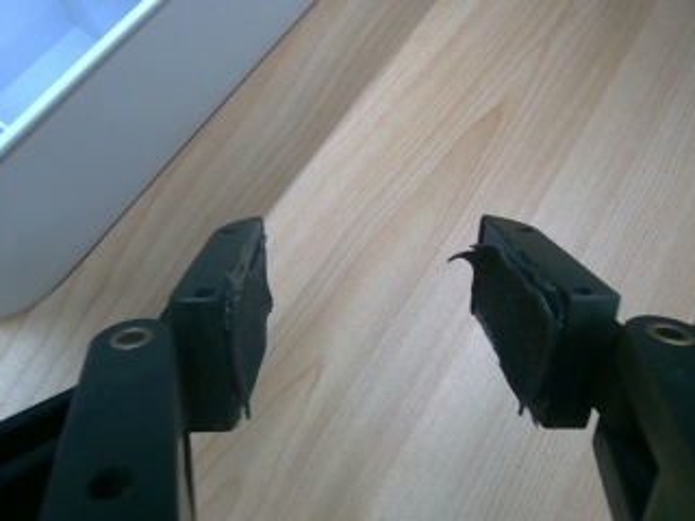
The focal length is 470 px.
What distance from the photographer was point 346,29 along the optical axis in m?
0.220

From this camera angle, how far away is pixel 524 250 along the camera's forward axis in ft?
0.299

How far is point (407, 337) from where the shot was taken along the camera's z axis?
0.184 m

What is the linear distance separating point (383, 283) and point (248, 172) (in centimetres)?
7.1

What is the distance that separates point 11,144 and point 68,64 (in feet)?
0.371

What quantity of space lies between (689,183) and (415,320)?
0.153 meters

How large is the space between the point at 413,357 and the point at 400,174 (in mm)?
77

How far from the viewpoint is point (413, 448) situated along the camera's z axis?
0.570 feet

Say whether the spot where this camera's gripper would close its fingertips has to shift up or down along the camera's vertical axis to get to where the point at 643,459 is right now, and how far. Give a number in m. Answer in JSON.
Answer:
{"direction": "down", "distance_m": 0.021}

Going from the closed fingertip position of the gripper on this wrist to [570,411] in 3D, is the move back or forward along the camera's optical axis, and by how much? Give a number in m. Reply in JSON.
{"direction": "back", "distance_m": 0.031}

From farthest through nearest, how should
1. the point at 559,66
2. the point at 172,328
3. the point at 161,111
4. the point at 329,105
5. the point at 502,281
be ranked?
the point at 559,66, the point at 329,105, the point at 161,111, the point at 502,281, the point at 172,328

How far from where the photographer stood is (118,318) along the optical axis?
170mm

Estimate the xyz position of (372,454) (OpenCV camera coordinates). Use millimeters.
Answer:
(9, 70, 171)

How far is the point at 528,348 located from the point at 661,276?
163 mm

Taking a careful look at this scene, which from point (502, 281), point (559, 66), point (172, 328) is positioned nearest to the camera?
point (172, 328)

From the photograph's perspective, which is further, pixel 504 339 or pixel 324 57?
pixel 324 57

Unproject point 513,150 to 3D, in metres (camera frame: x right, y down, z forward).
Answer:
(0.075, -0.050, 0.215)

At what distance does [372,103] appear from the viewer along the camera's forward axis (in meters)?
0.211

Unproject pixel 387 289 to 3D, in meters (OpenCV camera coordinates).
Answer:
(0.016, 0.012, 0.188)

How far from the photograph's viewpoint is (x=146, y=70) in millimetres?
131

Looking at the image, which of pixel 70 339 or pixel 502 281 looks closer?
pixel 502 281

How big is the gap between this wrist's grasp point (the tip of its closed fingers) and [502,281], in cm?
3.0

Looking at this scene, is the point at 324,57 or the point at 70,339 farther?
the point at 324,57

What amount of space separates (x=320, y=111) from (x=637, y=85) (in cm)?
16.2

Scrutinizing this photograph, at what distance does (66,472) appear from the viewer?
49mm

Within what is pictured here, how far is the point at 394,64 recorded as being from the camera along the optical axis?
21.9cm

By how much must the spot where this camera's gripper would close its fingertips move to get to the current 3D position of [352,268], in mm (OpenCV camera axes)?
(-5, -5, 75)
